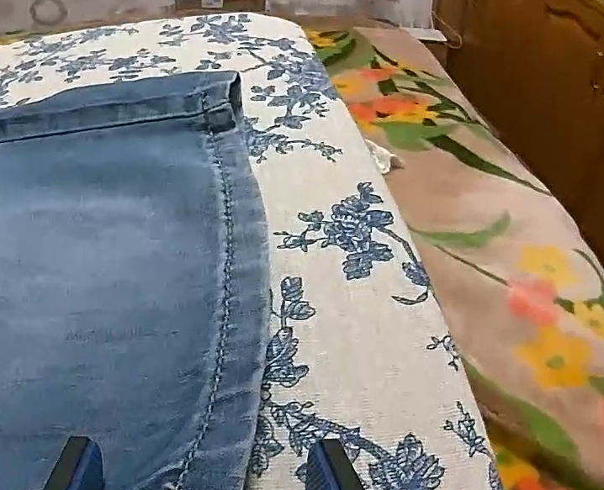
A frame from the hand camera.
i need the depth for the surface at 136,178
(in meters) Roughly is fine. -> The depth is 0.21 meters.
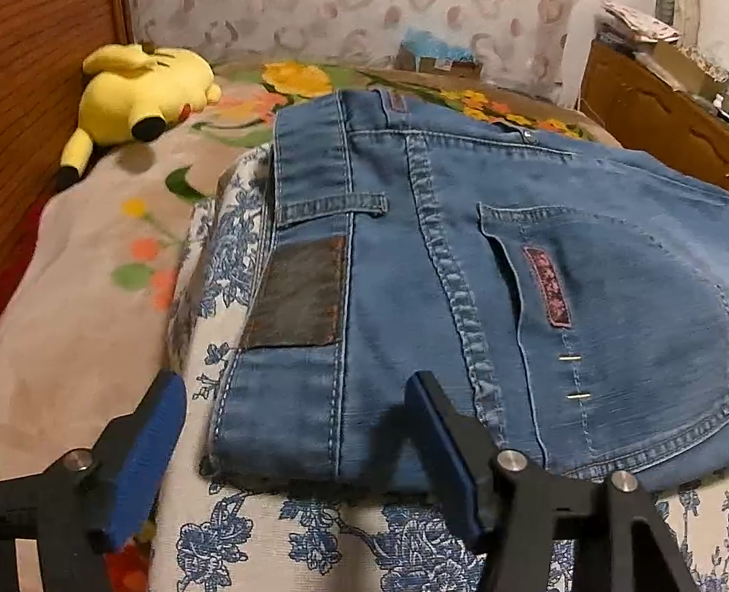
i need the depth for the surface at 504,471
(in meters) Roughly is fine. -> The depth is 0.07 meters.
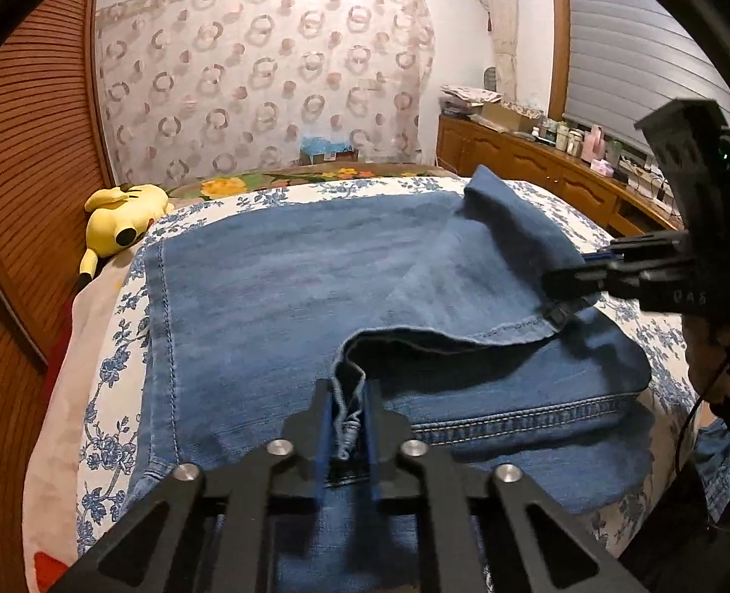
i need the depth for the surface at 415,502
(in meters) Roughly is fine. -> The depth is 0.06 meters.
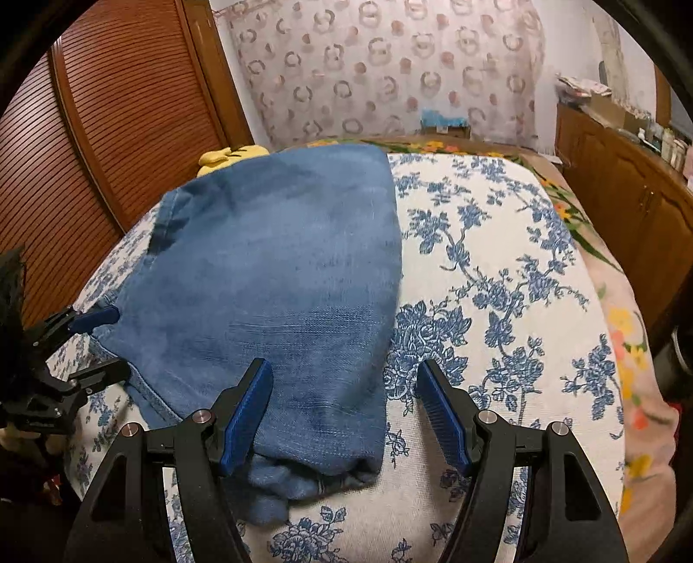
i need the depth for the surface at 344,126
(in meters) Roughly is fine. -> The depth is 1.72 meters.
